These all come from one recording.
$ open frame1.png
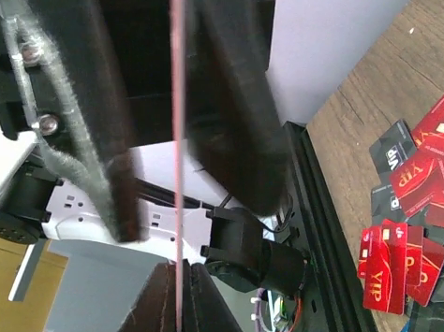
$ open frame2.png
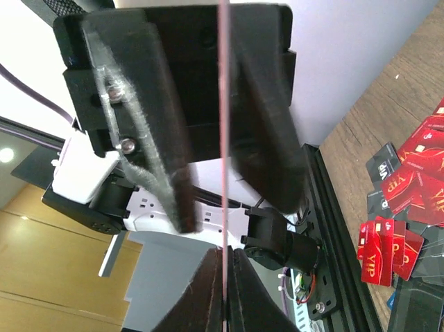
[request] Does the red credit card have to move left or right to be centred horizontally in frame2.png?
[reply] left
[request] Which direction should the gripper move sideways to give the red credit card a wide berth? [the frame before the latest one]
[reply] left
